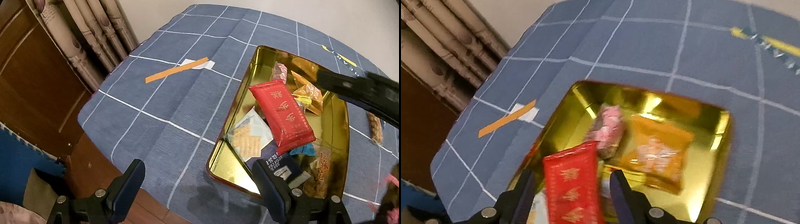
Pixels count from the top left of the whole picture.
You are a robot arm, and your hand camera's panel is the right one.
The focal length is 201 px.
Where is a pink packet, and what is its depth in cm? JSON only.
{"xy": [609, 129], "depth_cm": 19.8}
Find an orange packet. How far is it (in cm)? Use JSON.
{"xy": [660, 153], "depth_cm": 16.0}
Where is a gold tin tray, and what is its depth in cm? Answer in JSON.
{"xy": [719, 130], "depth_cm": 15.5}
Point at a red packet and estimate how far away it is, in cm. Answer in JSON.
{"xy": [575, 199], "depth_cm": 16.4}
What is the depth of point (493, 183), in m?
0.27
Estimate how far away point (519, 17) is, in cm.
70.7
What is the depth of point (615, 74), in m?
0.28
